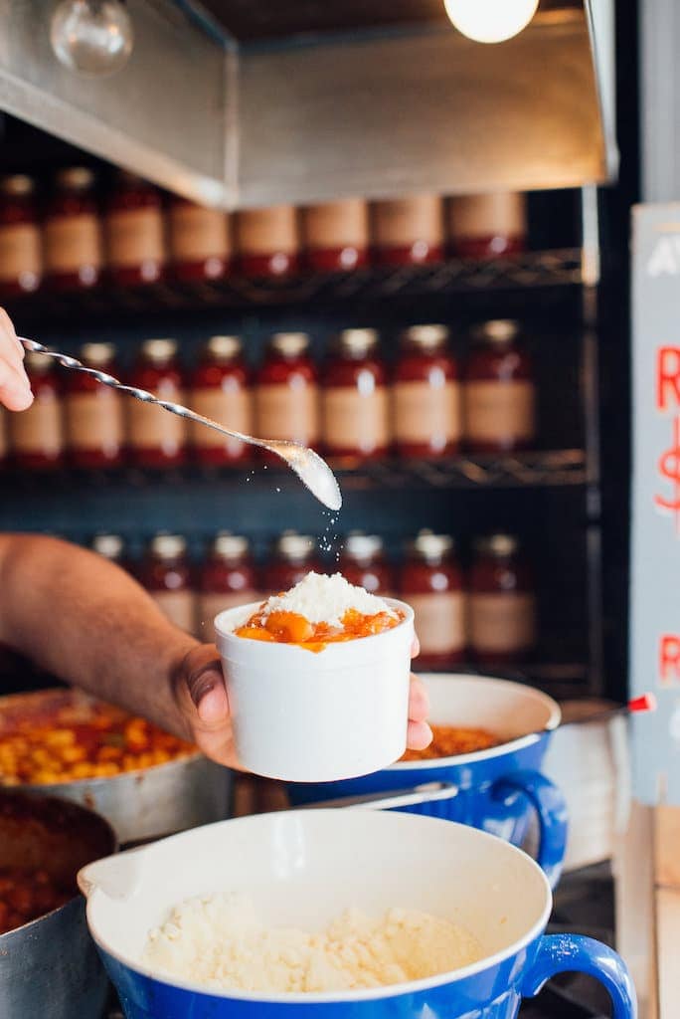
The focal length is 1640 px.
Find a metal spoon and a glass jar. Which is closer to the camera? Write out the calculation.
Metal spoon: pixel (278, 447), depth ≈ 95.7 cm
Glass jar: pixel (434, 599), depth ≈ 181.7 cm
Compare the depths: 95.7 < 181.7
Closer: metal spoon
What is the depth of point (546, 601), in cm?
199.5
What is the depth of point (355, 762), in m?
0.86
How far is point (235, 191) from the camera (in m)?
1.67
